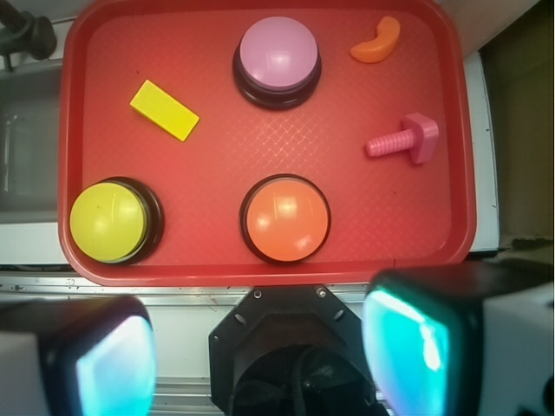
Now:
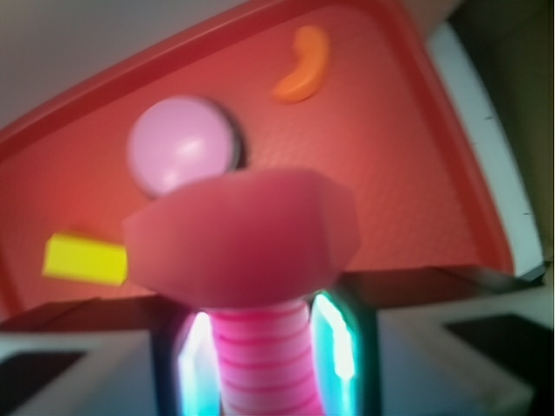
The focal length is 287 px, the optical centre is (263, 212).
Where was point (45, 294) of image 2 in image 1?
[111, 128]
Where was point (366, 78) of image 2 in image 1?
[415, 68]
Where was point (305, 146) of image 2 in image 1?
[359, 95]
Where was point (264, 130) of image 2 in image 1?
[334, 72]
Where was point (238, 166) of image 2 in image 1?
[306, 89]
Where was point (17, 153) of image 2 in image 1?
[135, 15]
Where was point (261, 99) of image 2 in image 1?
[340, 51]
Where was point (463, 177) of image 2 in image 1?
[459, 156]
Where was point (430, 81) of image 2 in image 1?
[458, 84]
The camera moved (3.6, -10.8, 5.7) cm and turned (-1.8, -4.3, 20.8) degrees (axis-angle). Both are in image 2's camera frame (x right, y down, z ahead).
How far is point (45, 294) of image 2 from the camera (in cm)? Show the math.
In image 1: (111, 128)
Lens distortion: too large to triangulate
Depth by eye ~ 23.5 cm
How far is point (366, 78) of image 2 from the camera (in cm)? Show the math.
In image 1: (415, 68)
Lens distortion: too large to triangulate
Depth by eye ~ 21.7 cm
